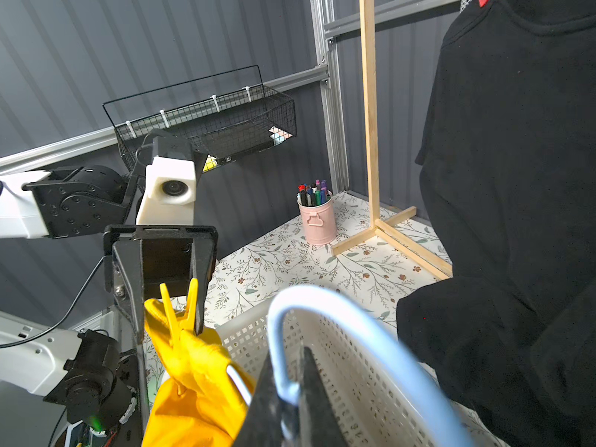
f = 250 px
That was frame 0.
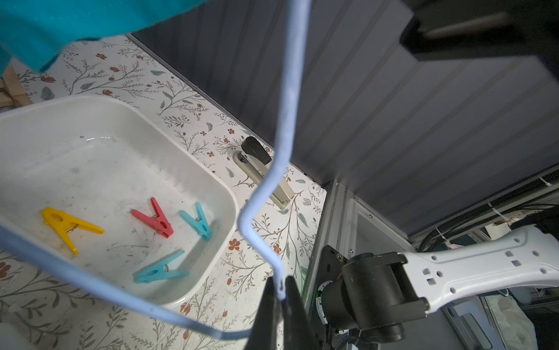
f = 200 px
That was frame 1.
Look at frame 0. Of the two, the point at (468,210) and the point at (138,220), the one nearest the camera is the point at (138,220).
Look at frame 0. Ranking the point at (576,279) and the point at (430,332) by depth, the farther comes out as the point at (430,332).
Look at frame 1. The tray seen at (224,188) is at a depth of 11.3 inches.
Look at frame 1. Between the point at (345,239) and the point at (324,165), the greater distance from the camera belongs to the point at (324,165).
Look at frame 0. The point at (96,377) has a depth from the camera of 13.8 inches.
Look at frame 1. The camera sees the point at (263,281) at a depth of 12.0 inches.
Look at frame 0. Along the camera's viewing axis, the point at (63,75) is 18.3 inches out.
